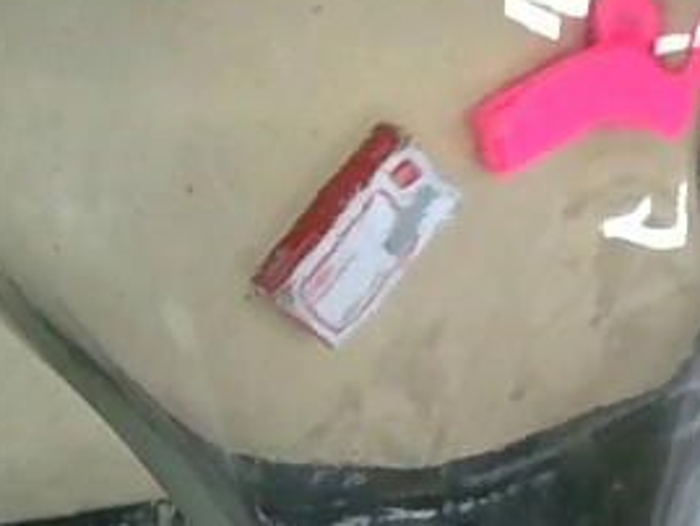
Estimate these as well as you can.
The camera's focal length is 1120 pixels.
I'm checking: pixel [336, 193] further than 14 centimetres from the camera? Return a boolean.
True

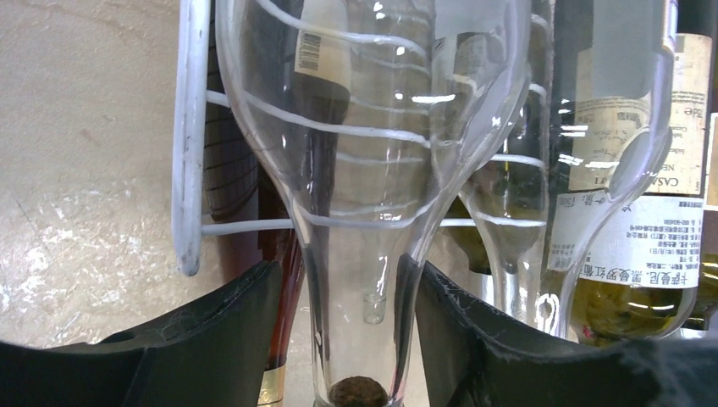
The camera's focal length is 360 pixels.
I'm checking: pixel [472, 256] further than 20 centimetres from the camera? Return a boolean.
True

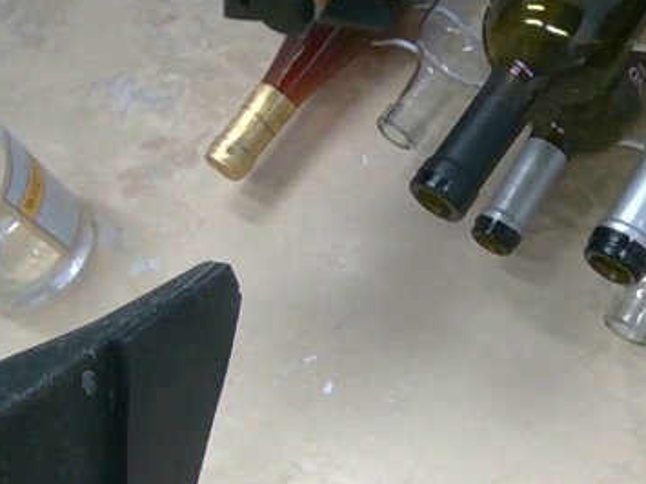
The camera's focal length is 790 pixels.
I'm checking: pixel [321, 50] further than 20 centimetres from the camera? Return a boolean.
True

